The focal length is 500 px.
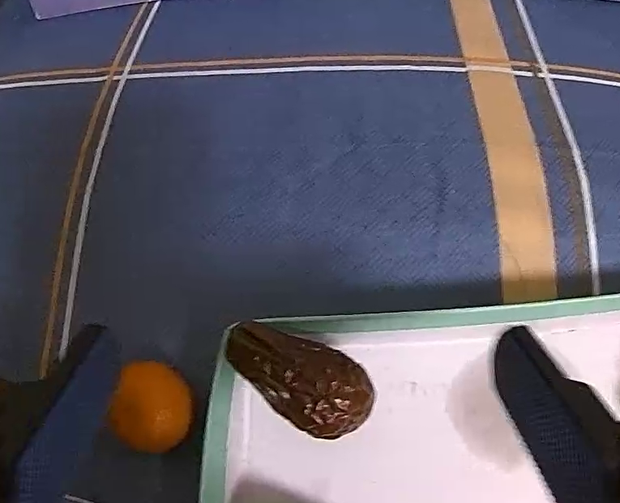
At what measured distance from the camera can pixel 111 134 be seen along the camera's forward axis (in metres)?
0.245

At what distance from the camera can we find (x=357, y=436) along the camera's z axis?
18.2 cm

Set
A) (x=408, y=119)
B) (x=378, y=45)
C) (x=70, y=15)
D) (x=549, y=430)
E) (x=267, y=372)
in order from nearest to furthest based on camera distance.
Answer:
(x=549, y=430) → (x=267, y=372) → (x=408, y=119) → (x=378, y=45) → (x=70, y=15)

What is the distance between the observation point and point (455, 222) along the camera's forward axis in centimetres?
20.8

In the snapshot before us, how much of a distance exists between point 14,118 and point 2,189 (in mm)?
51

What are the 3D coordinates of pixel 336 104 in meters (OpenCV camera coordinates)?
(0.013, -0.073, 0.239)

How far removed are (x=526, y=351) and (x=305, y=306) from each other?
0.115 metres

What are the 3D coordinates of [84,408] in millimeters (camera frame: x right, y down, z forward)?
(-45, 33, 91)

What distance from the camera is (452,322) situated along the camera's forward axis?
0.579 feet

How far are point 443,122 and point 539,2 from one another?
13.0cm

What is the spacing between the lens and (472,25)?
0.257 meters

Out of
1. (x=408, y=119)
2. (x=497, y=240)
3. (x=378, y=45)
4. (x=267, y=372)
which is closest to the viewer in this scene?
(x=267, y=372)

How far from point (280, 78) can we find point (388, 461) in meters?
0.191

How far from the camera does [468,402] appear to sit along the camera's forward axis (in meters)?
0.183

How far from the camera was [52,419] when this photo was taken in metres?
0.078

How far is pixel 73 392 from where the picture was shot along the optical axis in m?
0.087

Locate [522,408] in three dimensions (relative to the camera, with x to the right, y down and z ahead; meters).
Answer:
(0.046, 0.035, 0.097)

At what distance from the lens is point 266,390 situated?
0.164 meters

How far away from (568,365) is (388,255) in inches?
3.57

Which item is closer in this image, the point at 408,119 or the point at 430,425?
the point at 430,425

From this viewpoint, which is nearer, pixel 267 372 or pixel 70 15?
pixel 267 372

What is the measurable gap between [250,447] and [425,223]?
0.117m

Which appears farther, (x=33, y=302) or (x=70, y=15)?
(x=70, y=15)
